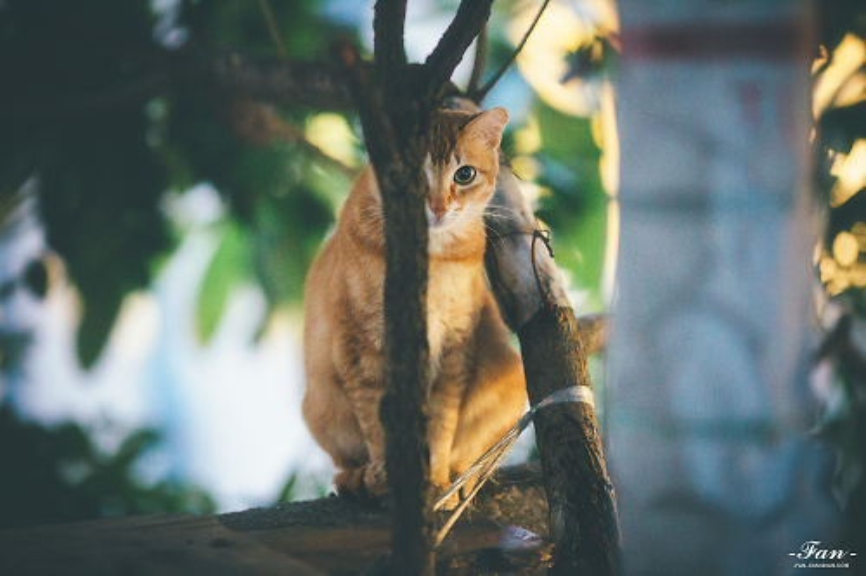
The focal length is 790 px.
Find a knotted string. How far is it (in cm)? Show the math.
Pixel: (501, 454)
Edge pixels: (437, 535), (586, 386)
Size in the image = √((586 - 437)² + (535 - 386)²) = 211 px
Actual size ≈ 16.6 cm
Distance from the camera = focal length × actual size / size in the image = 790 × 16.6 / 211 = 62.2 cm
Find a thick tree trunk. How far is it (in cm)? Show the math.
Pixel: (570, 448)
Edge pixels: (546, 307), (591, 573)
Size in the image = √((591 - 546)² + (573 - 307)²) = 270 px
Actual size ≈ 22.0 cm
Distance from the camera = focal length × actual size / size in the image = 790 × 22.0 / 270 = 64.4 cm
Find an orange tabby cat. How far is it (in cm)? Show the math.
Pixel: (452, 319)
Edge pixels: (376, 495), (456, 115)
Size in the image = √((456 - 376)² + (495 - 115)²) = 388 px
Actual size ≈ 39.4 cm
Distance from the camera = focal length × actual size / size in the image = 790 × 39.4 / 388 = 80.2 cm
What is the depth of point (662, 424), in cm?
45.1
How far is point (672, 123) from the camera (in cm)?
45.2
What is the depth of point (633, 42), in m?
0.453
